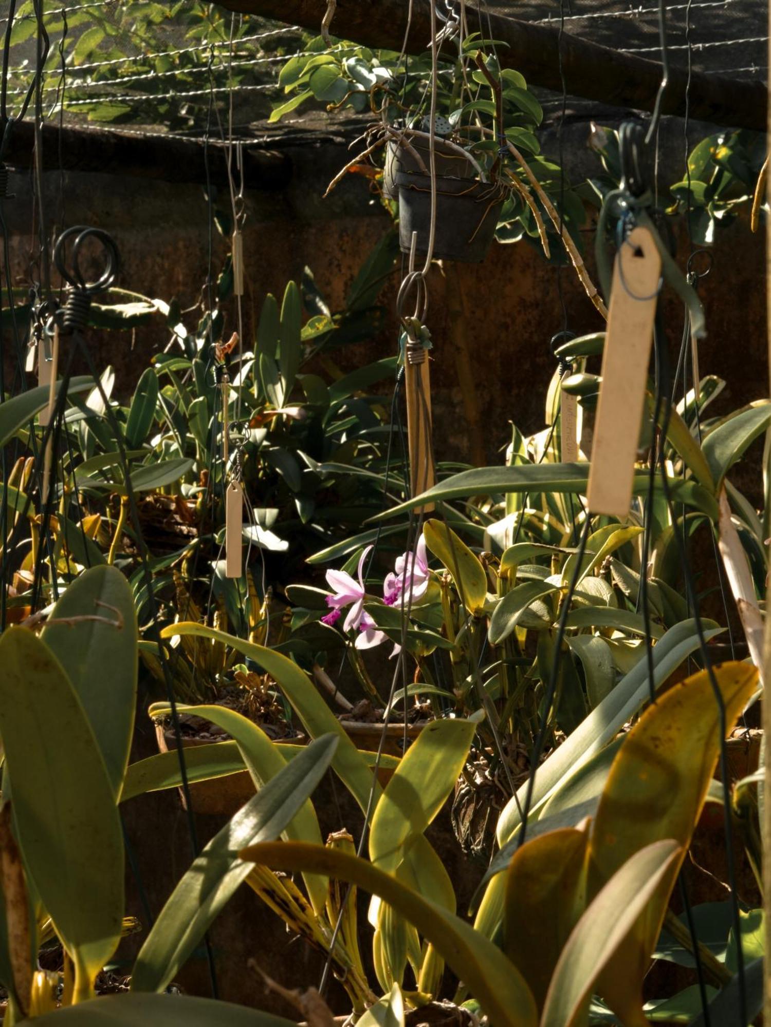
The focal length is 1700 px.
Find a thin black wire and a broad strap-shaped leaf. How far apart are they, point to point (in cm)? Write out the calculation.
Thin black wire: at (154, 619), depth ≈ 103.8 cm
Broad strap-shaped leaf: at (653, 807), depth ≈ 90.9 cm
Difference across the image ≈ 29.9 cm
Depth difference = 103.8 - 90.9 = 12.9 cm
Total distance = sqrt(difference across the image^2 + depth difference^2) = sqrt(29.9^2 + 12.9^2) = 32.6 cm
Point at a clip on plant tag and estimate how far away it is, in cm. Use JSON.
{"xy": [624, 374], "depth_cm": 80.5}
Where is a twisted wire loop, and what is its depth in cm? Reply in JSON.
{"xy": [78, 276], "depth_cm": 101.2}
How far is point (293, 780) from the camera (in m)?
0.962
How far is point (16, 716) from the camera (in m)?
0.945
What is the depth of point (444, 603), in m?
1.556
